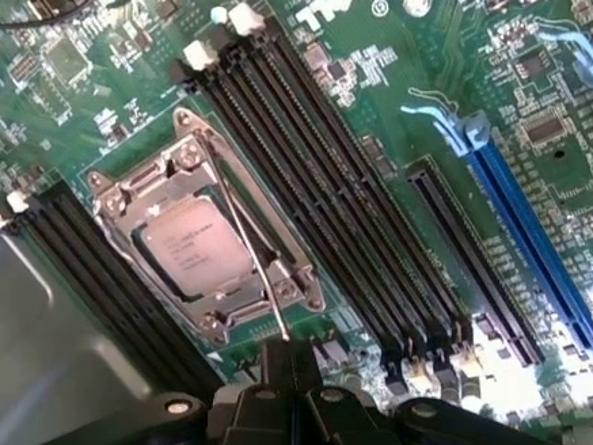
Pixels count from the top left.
> Tell me the distance from the viewpoint to the spot at (216,198). Tell me briefly.
Looks like 214mm.
> Which object has the greater depth, the spot at (519,308) or the spot at (538,63)? Answer in a sentence.
The spot at (519,308) is deeper.
> The spot at (216,198) is how far from the spot at (519,308)? Tell me briefly.
Approximately 123mm.
